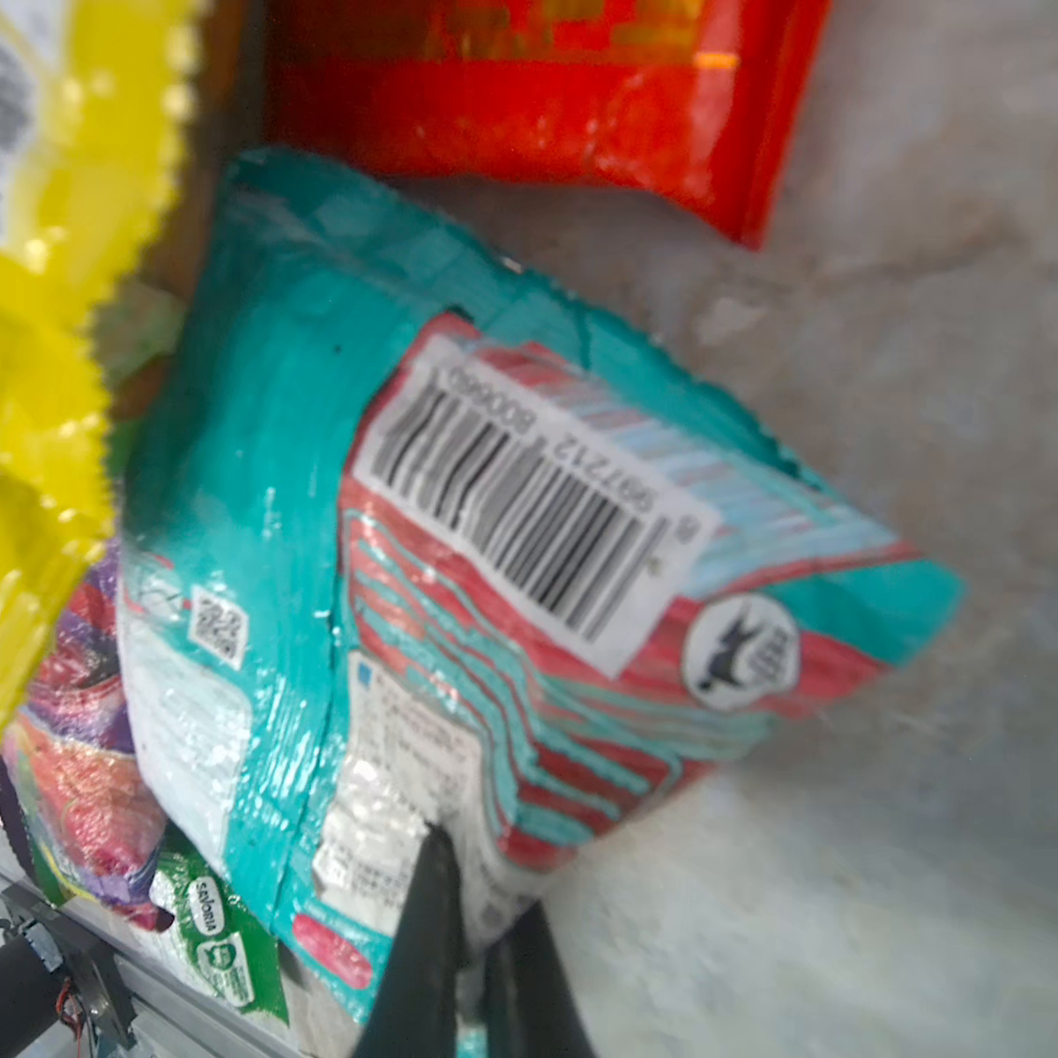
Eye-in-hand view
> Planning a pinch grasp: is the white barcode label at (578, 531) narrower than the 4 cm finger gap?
yes
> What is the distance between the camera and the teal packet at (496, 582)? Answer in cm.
around 6.0 cm
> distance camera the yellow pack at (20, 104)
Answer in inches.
around 2.1 in
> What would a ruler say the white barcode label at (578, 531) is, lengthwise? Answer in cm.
around 3.5 cm
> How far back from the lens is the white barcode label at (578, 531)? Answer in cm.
around 5.8 cm
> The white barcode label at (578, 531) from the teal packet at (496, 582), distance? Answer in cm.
around 1.0 cm
